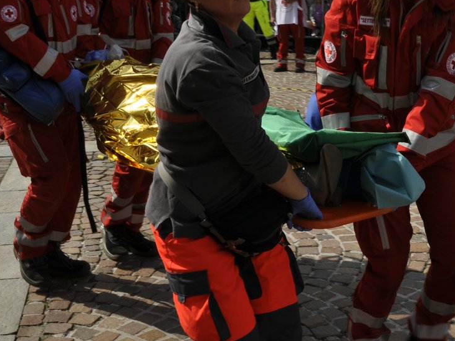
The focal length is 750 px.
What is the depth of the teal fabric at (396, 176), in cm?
267.0
